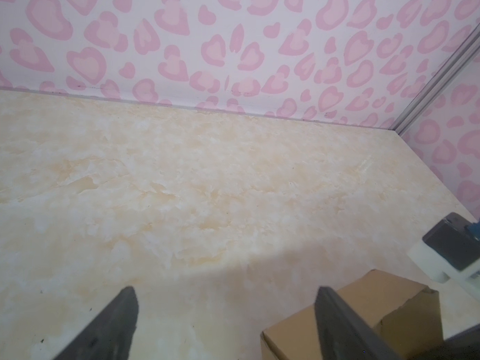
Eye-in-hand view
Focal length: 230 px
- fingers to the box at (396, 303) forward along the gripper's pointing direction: 0.06 meters
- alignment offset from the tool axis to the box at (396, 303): 0.14 meters to the right; 0.09 meters down
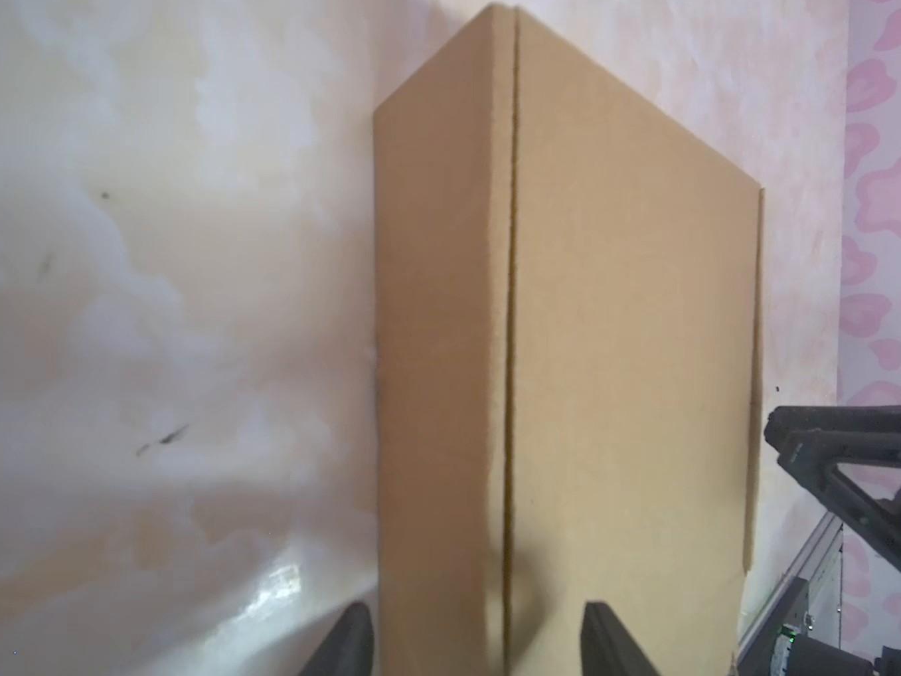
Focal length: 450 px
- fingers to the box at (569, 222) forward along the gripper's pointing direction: 0.05 meters
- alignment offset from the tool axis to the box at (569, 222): 0.02 meters to the right; 0.07 meters up
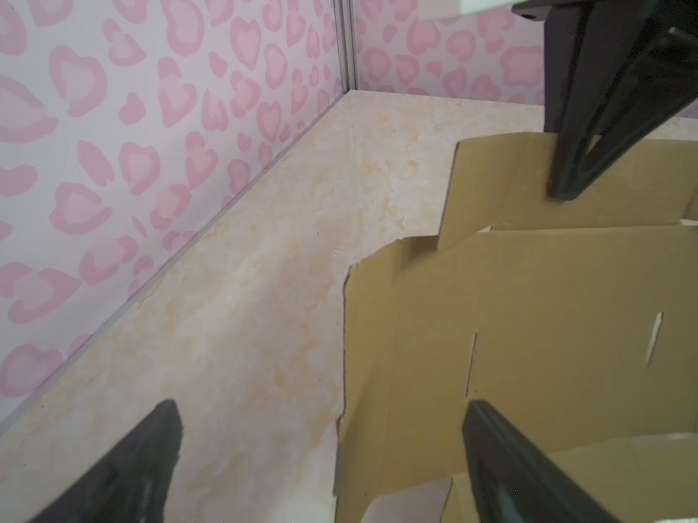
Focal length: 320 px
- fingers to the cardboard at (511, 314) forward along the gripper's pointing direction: 0.09 meters
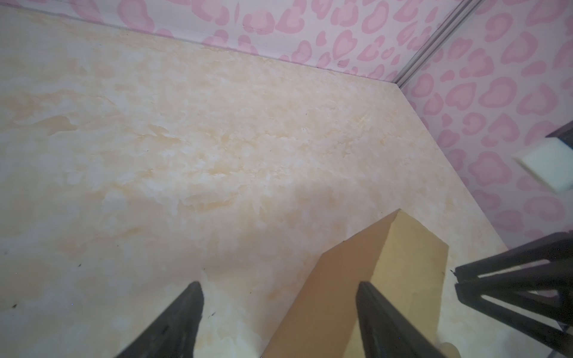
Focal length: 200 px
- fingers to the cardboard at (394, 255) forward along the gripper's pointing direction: 0.05 meters
